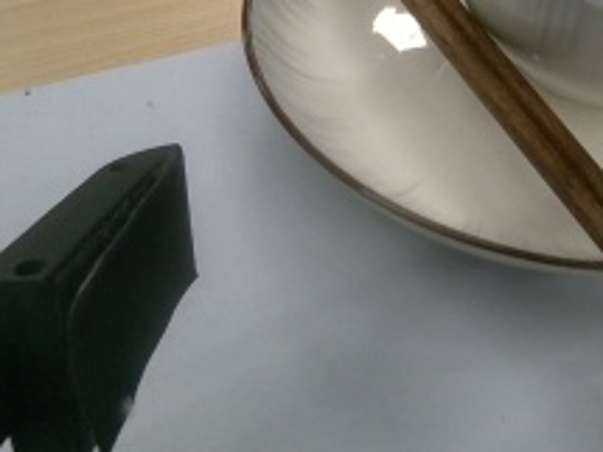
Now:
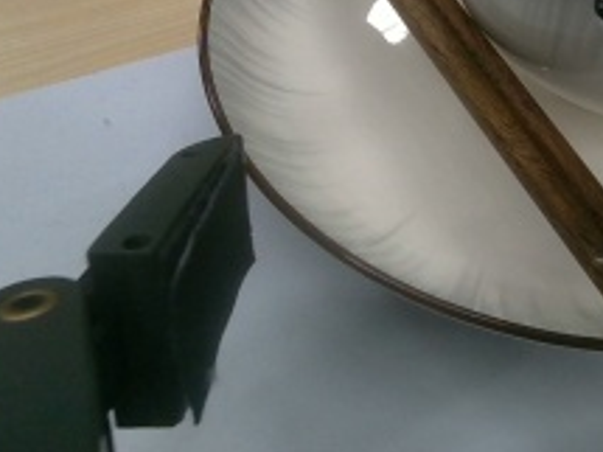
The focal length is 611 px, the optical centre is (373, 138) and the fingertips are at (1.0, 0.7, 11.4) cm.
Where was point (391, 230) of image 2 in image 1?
[407, 189]
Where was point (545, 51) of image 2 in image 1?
[535, 41]
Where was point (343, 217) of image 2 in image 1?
[369, 177]
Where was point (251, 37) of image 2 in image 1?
[283, 33]
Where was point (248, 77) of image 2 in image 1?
[284, 65]
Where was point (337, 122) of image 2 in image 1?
[356, 104]
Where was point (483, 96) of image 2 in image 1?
[484, 76]
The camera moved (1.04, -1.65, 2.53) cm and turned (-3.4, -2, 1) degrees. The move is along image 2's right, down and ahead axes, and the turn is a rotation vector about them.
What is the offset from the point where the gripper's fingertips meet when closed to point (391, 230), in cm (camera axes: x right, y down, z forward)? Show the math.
Match in image 1: (407, 189)
Lens distortion: small
Without the rotation = (407, 189) rotated by (3.4, 2, -1) degrees = (429, 152)
Parallax in y = 152 - 230 = -78 px
Pixels from centre = 152 - 138 = 14 px
Depth = (focal length * move down - pixels from centre * move ahead) / parallax = (611 * (-1.65) - 14 * 2.53) / (-78) = (-1008.15 - 35.42) / (-78) = -1043.57 / (-78) = 13.4 cm
Right of the camera = (x - centre x) * depth / focal length = (391 - 373) * 13.4 / 611 = 0.4 cm
Down from the camera = (y - centre y) * depth / focal length = (230 - 138) * 13.4 / 611 = 2.0 cm
Offset = (right, down, depth) - fingertips = (0.4, 2.0, 13.4) - (1.0, 0.7, 11.4) = (-0.6, 1.3, 2.0) cm
Between the fingers? no
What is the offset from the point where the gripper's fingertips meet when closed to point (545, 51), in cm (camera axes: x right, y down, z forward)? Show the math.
Match in image 1: (535, 41)
Lens distortion: small
Without the rotation = (535, 41) rotated by (3.4, 2, -1) degrees = (558, -1)
Parallax in y = -1 - 51 = -52 px
Pixels from centre = -1 - 138 = -139 px
Depth = (focal length * move down - pixels from centre * move ahead) / parallax = (611 * (-1.65) - (-139) * 2.53) / (-52) = (-1008.15 - (-351.67)) / (-52) = -656.48 / (-52) = 12.6 cm
Right of the camera = (x - centre x) * depth / focal length = (545 - 373) * 12.6 / 611 = 3.5 cm
Down from the camera = (y - centre y) * depth / focal length = (51 - 138) * 12.6 / 611 = -1.8 cm
Offset = (right, down, depth) - fingertips = (3.5, -1.8, 12.6) - (1.0, 0.7, 11.4) = (2.5, -2.5, 1.2) cm
Between the fingers? no
